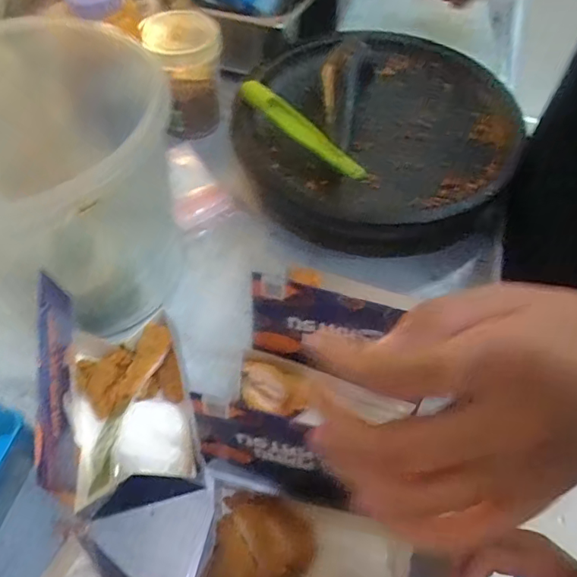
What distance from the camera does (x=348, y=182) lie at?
0.606m

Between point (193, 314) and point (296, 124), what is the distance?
0.870ft

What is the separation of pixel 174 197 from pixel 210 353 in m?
0.208

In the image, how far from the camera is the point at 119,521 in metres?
0.463

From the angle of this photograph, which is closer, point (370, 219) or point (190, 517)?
point (190, 517)

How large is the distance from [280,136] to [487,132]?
0.302 m

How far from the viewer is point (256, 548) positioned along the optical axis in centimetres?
41.7

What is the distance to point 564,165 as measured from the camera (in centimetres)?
58.4

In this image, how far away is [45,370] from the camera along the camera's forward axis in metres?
0.383

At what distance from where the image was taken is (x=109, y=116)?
59.0 cm

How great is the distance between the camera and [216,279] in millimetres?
622

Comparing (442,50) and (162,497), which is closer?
(162,497)

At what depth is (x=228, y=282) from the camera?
0.620 m

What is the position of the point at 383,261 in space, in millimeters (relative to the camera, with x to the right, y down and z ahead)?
(115, -33, 621)

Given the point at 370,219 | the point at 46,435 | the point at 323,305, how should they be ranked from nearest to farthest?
the point at 46,435 < the point at 323,305 < the point at 370,219

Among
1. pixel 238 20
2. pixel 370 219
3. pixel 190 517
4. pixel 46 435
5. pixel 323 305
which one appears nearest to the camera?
pixel 46 435

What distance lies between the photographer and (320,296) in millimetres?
419

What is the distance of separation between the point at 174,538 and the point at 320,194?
395mm

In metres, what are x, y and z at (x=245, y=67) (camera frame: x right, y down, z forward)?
(-0.066, -0.340, 0.787)

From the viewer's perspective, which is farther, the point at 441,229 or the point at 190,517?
the point at 441,229

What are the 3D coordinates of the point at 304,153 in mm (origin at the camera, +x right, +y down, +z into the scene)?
(19, -162, 614)

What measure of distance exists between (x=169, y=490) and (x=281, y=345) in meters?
0.171

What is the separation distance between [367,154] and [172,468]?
17.30 inches
